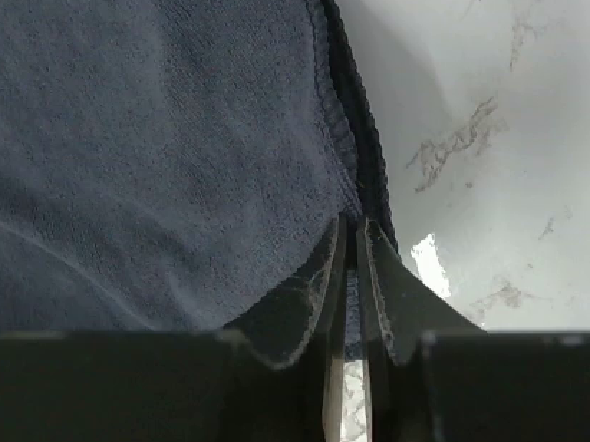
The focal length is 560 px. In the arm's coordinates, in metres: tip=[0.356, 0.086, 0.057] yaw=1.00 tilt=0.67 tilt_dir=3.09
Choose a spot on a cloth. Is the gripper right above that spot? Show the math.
Cloth: pixel (128, 152)
Going straight down, the gripper lands at: (390, 191)
Gap right in the image ≈ -0.111 m
Gap up in the image ≈ 0.000 m
Image right, in the arm's axes = (cos(yaw), sin(yaw)) = (cos(1.00), sin(1.00)) = (0.540, 0.841)
Image up, in the arm's axes = (-sin(yaw), cos(yaw)) = (-0.841, 0.540)
Move = gap right × image right + gap up × image up = -0.111 × (0.540, 0.841) + 0.000 × (-0.841, 0.540) = (-0.060, -0.093) m
New position = tip + move = (0.356, 0.086) + (-0.060, -0.093) = (0.296, -0.007) m
Distance to move = √((-0.060)² + (-0.093)²) = 0.111 m
Lined up (within 0.02 m)? 0.111 ≥ 0.02, so no
